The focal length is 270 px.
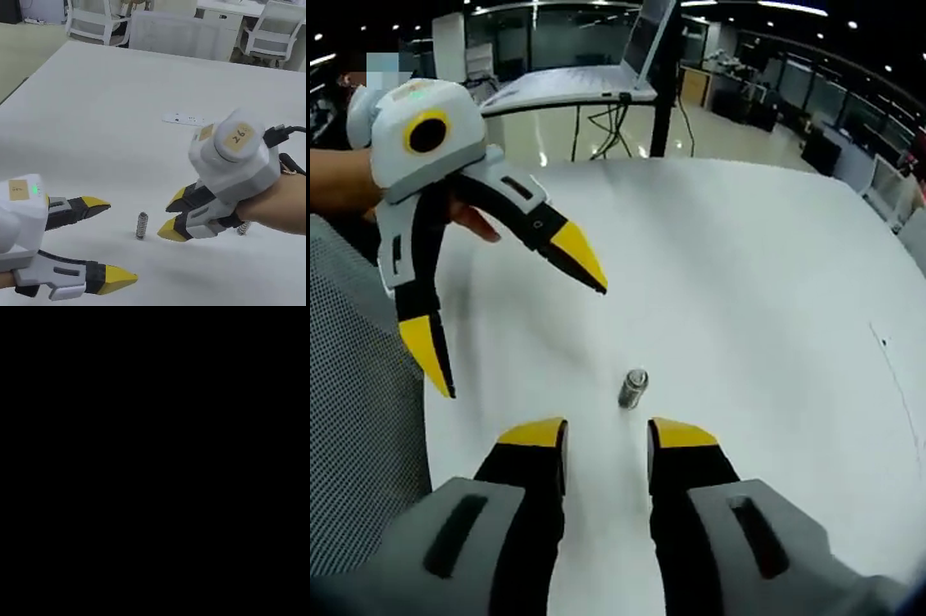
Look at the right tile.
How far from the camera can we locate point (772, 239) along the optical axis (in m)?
0.368

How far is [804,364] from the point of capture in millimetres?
246

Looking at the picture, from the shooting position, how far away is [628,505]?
0.163 metres

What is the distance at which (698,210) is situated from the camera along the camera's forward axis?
15.23 inches

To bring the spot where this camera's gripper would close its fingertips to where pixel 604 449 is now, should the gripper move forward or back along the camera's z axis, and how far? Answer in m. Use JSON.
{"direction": "forward", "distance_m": 0.063}

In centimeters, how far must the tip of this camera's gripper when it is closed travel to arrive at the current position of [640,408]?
9.1

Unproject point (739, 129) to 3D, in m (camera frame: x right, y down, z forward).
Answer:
(1.991, -2.815, 3.329)

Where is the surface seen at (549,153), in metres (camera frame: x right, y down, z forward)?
(-0.565, -1.323, 2.002)

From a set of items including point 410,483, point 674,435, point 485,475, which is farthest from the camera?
point 410,483

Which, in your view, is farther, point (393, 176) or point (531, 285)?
point (531, 285)

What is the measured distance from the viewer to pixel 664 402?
21.6 centimetres

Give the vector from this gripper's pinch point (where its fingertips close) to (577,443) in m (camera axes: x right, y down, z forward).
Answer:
(-0.024, 0.044, 0.064)

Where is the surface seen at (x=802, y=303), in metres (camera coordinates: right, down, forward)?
(0.241, -0.005, 0.297)

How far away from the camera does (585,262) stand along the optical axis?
16.8cm

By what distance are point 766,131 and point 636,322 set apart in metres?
5.199

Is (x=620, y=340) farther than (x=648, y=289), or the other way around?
(x=648, y=289)

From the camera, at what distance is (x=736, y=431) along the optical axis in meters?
0.202

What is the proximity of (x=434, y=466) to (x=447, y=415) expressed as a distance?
4.9 centimetres

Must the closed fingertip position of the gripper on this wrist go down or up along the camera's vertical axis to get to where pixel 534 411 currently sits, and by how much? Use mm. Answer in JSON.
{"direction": "down", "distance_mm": 24}

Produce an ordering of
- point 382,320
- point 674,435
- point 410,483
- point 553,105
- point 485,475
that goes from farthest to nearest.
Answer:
point 553,105, point 382,320, point 410,483, point 674,435, point 485,475

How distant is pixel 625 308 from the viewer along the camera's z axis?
26.8 cm

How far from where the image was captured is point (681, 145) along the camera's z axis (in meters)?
2.403

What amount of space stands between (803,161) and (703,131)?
1.766 metres

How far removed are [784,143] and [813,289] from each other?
472.5 cm

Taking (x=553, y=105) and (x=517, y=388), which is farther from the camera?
(x=553, y=105)

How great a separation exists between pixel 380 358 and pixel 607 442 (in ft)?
0.743

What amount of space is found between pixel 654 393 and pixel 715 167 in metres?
0.493
